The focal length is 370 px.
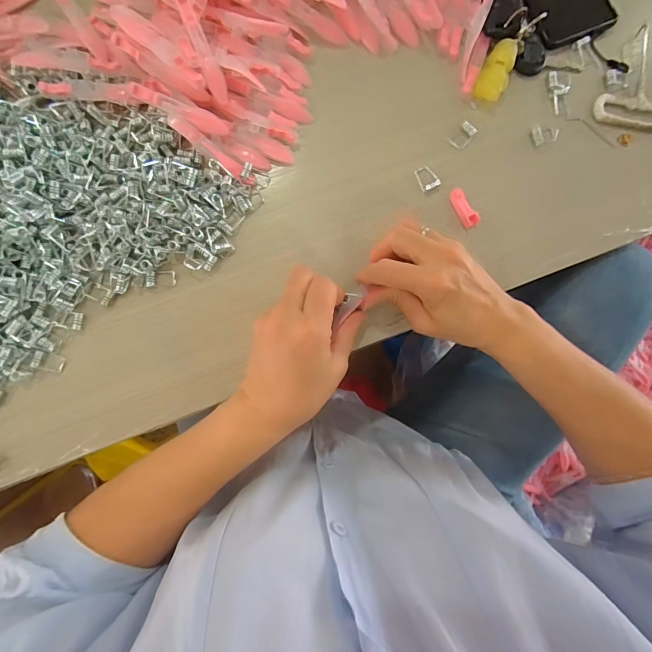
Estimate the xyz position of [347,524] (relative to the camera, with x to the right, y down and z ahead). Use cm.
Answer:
(1.5, 13.6, 25.4)

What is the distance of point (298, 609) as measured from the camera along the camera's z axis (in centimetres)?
19.3

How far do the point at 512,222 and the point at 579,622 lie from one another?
28.4 cm

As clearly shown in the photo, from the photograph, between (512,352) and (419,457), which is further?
(419,457)

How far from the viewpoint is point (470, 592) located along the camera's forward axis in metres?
0.200

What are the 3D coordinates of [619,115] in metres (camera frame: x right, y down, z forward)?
(0.269, -0.193, 0.339)

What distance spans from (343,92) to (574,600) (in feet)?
1.268

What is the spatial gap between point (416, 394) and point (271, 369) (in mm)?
250

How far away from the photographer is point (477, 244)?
325 millimetres

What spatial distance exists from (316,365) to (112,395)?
181 millimetres

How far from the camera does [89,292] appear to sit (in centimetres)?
29.8

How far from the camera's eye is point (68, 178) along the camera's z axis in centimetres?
28.7

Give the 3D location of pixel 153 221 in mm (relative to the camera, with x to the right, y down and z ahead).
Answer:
(-139, -85, 298)

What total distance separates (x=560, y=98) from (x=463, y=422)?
32.4 centimetres

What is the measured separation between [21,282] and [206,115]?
0.194 m

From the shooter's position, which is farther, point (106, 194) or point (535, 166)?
point (535, 166)

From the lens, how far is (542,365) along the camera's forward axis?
27.2cm

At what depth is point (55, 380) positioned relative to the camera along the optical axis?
298mm

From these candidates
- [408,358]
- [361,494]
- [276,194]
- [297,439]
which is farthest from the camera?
[408,358]

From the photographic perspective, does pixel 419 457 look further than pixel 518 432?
No

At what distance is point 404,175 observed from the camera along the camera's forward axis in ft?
1.058

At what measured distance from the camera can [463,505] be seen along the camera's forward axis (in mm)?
237

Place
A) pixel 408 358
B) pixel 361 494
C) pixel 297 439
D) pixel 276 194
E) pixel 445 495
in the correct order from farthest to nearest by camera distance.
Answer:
pixel 408 358 → pixel 297 439 → pixel 276 194 → pixel 361 494 → pixel 445 495
